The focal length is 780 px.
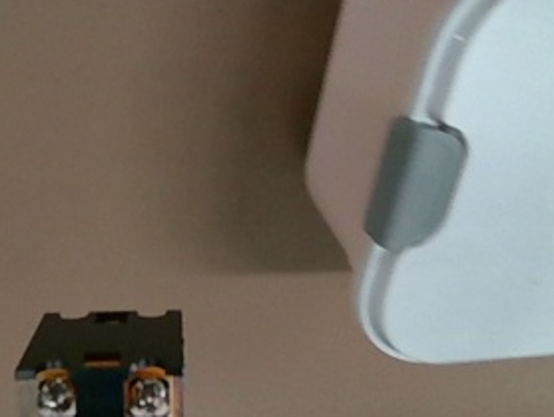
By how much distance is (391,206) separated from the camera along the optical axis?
1.233ft

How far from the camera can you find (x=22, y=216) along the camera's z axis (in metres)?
0.47

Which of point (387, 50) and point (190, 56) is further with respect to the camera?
point (190, 56)

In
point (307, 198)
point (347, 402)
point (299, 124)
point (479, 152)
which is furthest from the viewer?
point (347, 402)

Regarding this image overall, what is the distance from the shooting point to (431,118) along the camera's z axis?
14.35 inches

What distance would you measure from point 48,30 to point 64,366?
0.34 m

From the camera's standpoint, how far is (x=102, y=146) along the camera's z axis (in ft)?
1.55

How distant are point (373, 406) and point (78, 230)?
33.6 cm

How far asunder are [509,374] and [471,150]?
0.43 m

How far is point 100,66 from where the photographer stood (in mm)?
445

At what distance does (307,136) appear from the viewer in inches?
20.75

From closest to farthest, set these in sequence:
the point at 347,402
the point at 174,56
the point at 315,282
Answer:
the point at 174,56
the point at 315,282
the point at 347,402

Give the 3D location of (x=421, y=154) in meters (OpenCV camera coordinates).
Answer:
(0.064, -0.025, 0.365)

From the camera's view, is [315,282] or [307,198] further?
[315,282]

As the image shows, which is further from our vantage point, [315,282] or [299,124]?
[315,282]

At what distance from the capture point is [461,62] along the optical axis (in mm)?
347

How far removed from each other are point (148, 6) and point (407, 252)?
0.20m

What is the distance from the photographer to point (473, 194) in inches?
15.35

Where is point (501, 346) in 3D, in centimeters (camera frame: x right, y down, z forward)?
(12.6, 7.8, 46.3)

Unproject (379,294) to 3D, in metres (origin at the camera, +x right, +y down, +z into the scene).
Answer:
(0.051, 0.044, 0.405)

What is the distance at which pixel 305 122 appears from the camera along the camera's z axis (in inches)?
20.49

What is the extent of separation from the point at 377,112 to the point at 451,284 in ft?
0.33

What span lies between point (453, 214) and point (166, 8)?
19.7 cm
